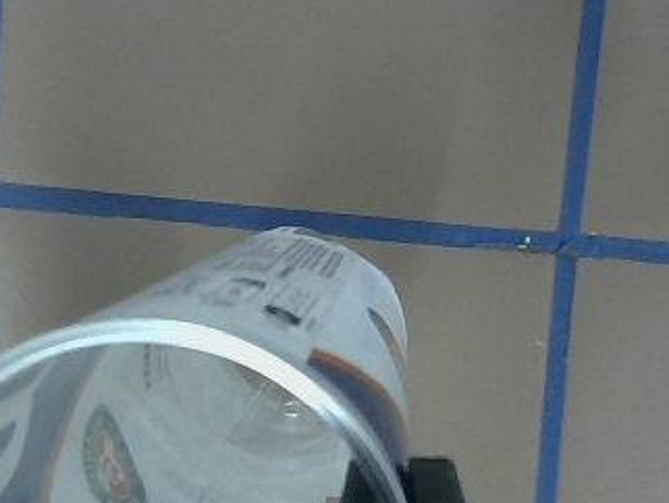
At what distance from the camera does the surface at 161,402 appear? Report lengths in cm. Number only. 22.8
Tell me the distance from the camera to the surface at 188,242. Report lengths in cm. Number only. 38.4
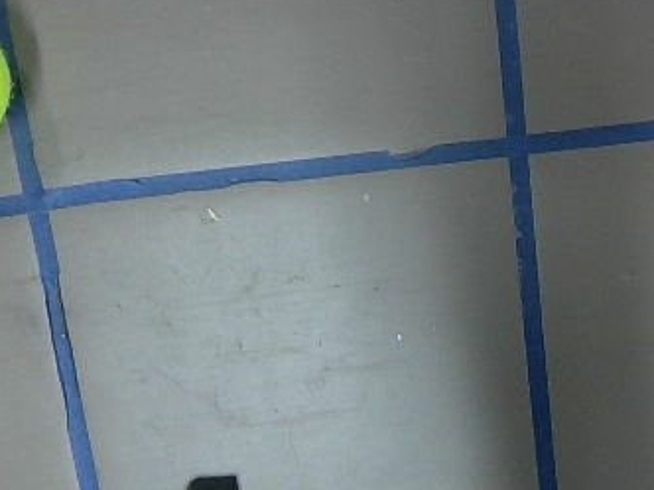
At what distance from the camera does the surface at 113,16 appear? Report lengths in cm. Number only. 45.5
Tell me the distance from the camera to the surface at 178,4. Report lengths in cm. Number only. 45.1
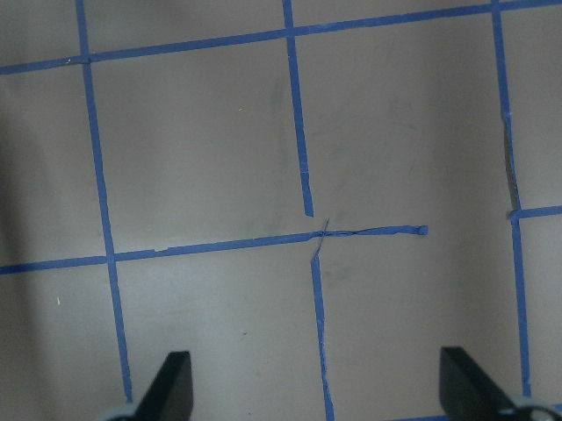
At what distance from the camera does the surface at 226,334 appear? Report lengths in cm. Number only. 49.7
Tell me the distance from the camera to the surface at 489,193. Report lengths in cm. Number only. 47.7
